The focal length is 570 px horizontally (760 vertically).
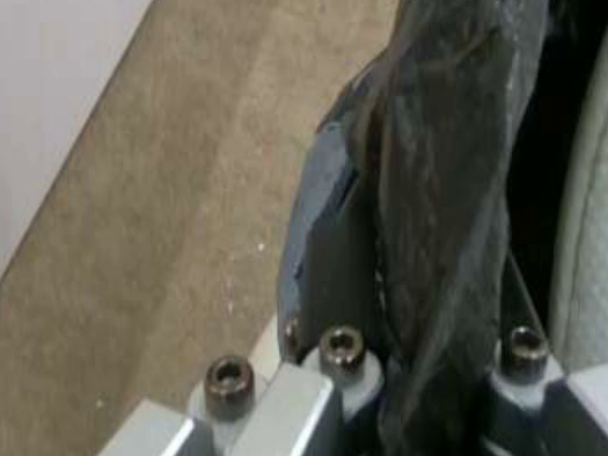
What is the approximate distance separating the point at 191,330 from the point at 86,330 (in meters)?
0.095

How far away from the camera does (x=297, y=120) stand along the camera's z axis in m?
0.677

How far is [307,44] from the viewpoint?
0.731 meters

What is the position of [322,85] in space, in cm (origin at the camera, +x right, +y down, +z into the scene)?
(2.5, -13.4, 70.8)

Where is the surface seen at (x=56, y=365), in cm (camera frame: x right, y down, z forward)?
(-22.1, 9.2, 52.6)

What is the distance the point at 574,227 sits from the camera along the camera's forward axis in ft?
0.501

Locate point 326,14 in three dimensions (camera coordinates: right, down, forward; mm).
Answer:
(31, -216, 762)

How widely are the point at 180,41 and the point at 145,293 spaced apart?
25.5 centimetres

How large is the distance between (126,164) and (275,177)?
6.21 inches

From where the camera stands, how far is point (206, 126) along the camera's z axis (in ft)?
2.140

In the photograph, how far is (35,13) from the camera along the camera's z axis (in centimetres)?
48.0

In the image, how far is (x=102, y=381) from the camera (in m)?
0.526

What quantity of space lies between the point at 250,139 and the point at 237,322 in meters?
0.171

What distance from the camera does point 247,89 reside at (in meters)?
0.685

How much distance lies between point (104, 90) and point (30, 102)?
0.139 metres

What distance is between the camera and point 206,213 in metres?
0.608

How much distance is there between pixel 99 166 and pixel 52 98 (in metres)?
0.079

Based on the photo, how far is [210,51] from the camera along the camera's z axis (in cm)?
69.8
